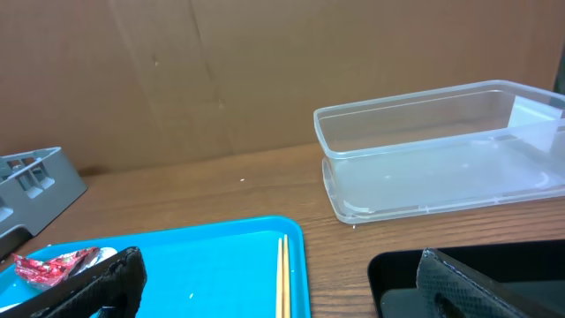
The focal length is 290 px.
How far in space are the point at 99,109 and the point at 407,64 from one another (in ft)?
2.068

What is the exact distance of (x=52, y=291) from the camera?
0.208ft

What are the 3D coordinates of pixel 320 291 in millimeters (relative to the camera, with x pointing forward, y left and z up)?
(292, -42, -137)

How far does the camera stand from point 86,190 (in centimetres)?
60.5

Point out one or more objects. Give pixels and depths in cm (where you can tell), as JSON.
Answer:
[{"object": "teal tray", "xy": [195, 256], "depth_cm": 36.8}, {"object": "brown wall", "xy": [221, 71], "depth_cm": 55.6}, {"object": "clear bin", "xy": [433, 151]}]

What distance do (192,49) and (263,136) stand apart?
0.724 feet

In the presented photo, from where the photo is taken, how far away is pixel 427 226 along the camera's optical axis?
1.134ft

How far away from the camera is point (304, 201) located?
1.441 ft

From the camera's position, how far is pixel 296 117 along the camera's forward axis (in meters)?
0.600

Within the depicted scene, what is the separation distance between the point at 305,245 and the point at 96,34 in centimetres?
53.0

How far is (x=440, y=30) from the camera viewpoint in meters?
0.515

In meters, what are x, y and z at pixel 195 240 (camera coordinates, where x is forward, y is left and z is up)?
(0.396, 0.117, -0.115)

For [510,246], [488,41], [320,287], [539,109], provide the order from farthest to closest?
1. [488,41]
2. [539,109]
3. [320,287]
4. [510,246]

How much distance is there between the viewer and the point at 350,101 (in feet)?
1.905

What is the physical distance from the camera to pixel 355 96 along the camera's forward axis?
22.69 inches

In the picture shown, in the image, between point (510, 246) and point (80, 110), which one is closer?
point (510, 246)

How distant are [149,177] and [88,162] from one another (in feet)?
0.578

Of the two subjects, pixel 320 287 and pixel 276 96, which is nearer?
pixel 320 287
